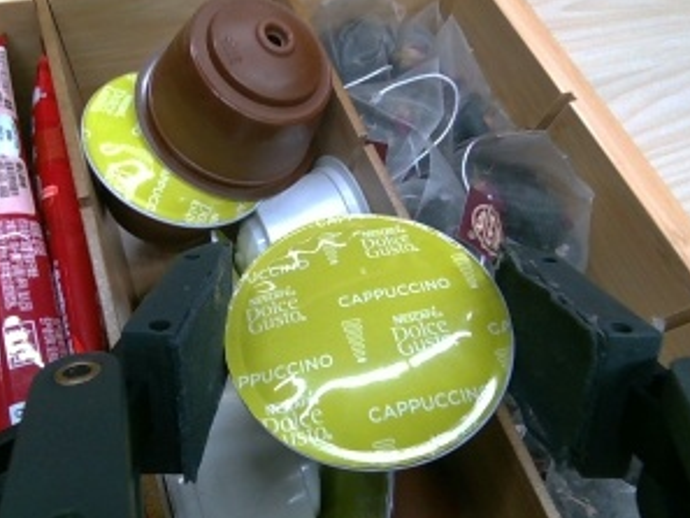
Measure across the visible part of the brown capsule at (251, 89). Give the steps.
Physical size ≈ 5.0 cm
Edge pixels: (180, 173), (305, 26)
Size in pixels = √((305 - 180)² + (173 - 26)²) = 193 px
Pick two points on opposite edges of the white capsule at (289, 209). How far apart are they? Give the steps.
Physical size ≈ 3.7 cm
Edge pixels: (238, 234), (356, 179)
Size in pixels = √((356 - 238)² + (234 - 179)²) = 130 px
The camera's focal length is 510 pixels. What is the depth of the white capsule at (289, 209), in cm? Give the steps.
Depth = focal length · physical size / size in pixels = 510 · 3.7 / 130 = 14.5 cm
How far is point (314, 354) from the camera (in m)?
0.083
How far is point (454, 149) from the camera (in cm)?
16.0
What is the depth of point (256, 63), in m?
0.118
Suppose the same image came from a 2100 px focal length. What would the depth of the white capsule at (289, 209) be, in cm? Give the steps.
Depth = focal length · physical size / size in pixels = 2100 · 3.7 / 130 = 59.8 cm
